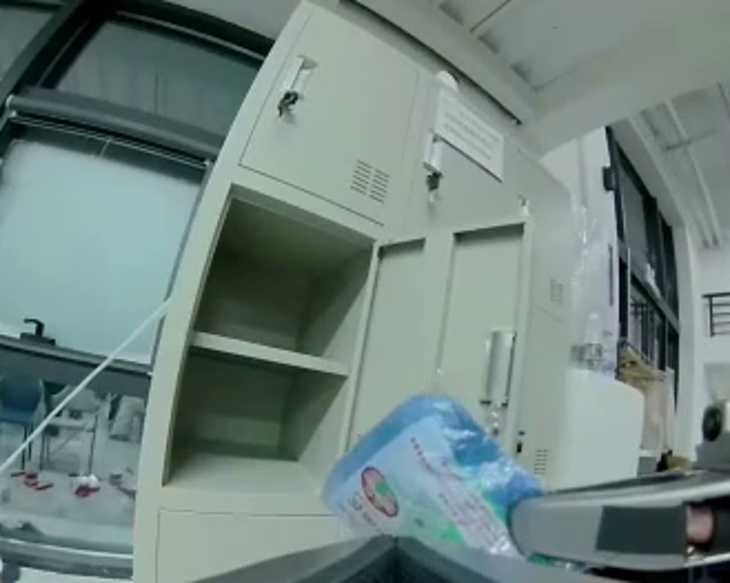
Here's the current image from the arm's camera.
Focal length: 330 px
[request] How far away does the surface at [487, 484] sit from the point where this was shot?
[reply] The photo places the surface at [487, 484] at a depth of 13.1 cm.
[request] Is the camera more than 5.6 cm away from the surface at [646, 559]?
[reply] yes
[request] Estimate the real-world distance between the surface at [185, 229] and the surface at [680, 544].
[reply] The 3D distance between the surface at [185, 229] and the surface at [680, 544] comes to 134.8 cm.
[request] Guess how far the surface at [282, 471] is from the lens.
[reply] The depth at the surface at [282, 471] is 55.6 cm.
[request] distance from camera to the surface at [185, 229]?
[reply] The camera's distance to the surface at [185, 229] comes out to 114.5 cm.
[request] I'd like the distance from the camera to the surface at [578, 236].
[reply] From where the picture was taken, the surface at [578, 236] is about 107.9 cm away.
